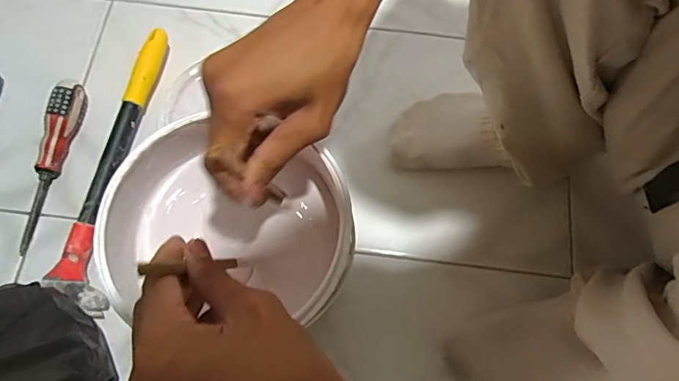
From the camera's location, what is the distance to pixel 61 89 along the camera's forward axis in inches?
20.42

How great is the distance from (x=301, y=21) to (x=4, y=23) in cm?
54.9

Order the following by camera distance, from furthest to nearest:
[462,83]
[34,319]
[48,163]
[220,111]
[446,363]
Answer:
[462,83] > [48,163] > [446,363] > [34,319] > [220,111]

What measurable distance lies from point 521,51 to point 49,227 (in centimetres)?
51.3

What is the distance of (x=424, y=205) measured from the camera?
53.3 cm

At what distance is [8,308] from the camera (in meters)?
0.39

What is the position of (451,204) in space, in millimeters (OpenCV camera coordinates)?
(133, 16, 534)

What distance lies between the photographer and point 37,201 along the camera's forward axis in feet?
1.69

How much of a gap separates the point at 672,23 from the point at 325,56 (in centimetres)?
18.8

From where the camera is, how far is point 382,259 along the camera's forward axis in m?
0.51

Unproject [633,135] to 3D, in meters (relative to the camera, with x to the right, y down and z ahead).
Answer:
(0.220, -0.041, 0.337)

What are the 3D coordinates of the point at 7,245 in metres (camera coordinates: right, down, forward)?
(-0.367, 0.061, 0.497)

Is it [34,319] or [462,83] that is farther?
[462,83]

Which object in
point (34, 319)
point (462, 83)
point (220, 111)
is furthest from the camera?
point (462, 83)

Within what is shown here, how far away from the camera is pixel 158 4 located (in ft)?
2.01

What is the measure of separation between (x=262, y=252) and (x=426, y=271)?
0.22m

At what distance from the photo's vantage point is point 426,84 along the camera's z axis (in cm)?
58.9

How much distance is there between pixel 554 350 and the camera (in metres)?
0.45

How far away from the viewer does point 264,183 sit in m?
0.28

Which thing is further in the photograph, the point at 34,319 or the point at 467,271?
the point at 467,271

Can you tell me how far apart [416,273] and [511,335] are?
0.11 m

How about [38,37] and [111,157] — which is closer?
[111,157]

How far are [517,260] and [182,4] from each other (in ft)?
1.79
